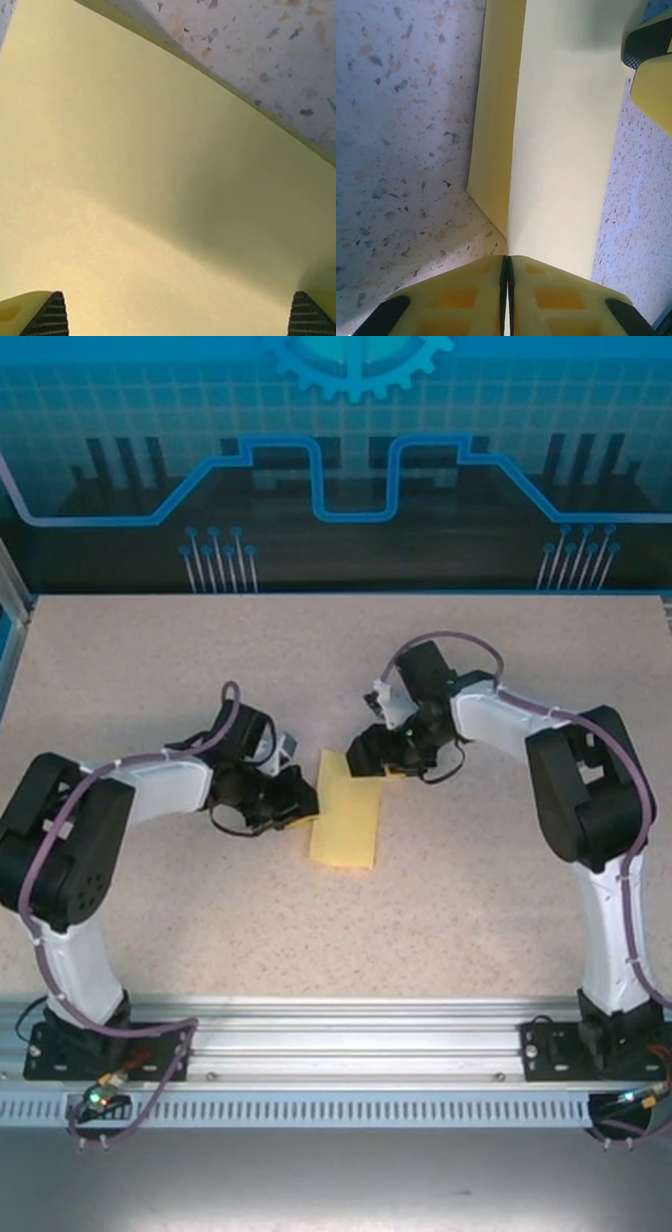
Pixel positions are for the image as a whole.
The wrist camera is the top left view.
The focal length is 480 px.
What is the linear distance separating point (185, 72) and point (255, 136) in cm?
2.0

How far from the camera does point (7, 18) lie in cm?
12.6

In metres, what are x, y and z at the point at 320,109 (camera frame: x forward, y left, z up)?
(0.084, -0.027, 0.011)

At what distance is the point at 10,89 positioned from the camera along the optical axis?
126 mm

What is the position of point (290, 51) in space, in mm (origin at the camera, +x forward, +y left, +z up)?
(85, -22, 21)

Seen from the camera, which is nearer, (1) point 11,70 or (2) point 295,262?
(2) point 295,262

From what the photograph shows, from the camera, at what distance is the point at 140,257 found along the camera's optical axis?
11.3 cm

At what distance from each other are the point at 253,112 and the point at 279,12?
19 mm

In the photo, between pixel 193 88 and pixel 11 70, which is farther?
pixel 11 70

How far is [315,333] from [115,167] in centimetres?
5.5

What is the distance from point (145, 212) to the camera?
109 millimetres

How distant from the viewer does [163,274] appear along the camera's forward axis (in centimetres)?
11.0

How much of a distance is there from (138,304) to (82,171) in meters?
0.035

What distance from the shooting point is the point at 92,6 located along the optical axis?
0.109 m

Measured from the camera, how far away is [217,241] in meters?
0.100

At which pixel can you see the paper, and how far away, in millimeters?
(172, 194), 104 millimeters

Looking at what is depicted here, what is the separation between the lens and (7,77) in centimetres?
12.5

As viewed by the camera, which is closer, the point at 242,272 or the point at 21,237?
the point at 242,272
